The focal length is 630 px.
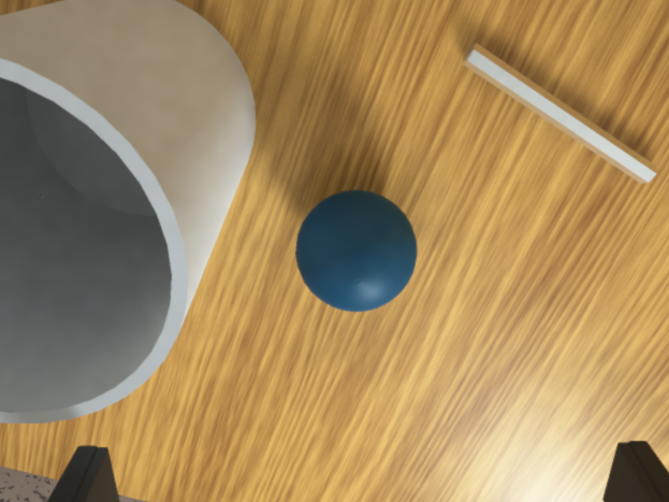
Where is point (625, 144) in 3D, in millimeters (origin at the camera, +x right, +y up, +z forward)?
(98, 36, 212)

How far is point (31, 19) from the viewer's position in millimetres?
125

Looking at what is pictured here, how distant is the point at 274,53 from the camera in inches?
7.85

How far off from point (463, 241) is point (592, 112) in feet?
0.198

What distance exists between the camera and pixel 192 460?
27.7 centimetres

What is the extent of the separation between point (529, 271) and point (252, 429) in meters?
0.132

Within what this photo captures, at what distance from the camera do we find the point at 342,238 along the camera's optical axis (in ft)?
0.620

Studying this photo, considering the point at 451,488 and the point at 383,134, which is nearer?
the point at 383,134

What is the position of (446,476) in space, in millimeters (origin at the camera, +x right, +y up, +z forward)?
(50, -100, 280)

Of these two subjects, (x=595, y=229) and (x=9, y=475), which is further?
(x=9, y=475)

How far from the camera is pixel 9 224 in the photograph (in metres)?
0.179

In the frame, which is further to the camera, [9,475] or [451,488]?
[9,475]

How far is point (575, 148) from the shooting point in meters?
0.213

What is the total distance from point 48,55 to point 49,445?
21.7 cm

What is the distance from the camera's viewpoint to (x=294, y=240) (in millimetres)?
229

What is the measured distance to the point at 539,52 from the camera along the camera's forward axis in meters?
0.199

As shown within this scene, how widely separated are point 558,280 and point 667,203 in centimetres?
4.5
